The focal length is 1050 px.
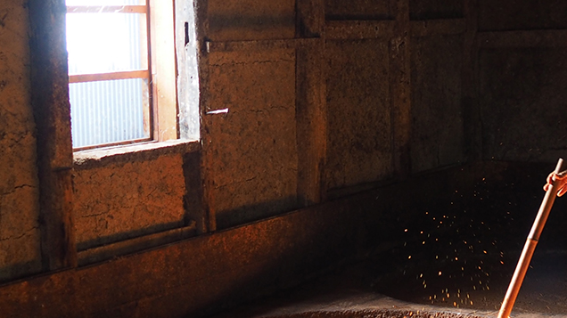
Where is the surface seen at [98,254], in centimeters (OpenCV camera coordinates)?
(-98, 50, 556)

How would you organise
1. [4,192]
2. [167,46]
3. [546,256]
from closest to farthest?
[4,192], [167,46], [546,256]

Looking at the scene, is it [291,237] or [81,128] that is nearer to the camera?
[81,128]

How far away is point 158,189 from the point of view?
5974 millimetres

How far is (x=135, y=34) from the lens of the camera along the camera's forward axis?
6025 mm

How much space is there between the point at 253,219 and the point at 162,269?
3.18ft

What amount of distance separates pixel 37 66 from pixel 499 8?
4.91m

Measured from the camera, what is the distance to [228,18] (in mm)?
6388

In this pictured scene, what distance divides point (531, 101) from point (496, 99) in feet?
1.06

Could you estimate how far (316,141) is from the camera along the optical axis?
702cm

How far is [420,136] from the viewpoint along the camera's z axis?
835 cm

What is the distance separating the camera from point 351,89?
7476mm

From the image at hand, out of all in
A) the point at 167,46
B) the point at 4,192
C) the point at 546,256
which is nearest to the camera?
the point at 4,192

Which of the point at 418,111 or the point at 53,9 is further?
the point at 418,111

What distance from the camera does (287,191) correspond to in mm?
6941

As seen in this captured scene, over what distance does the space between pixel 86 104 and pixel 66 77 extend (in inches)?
16.9

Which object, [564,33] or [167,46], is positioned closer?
[167,46]

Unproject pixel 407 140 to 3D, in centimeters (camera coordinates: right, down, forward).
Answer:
(96, -14, 803)

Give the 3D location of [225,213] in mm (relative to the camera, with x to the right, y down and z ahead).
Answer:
(-352, 334, 6438)

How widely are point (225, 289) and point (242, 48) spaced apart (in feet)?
4.81

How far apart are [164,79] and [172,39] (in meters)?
0.24

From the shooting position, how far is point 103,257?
5537 millimetres

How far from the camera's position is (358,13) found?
24.7ft
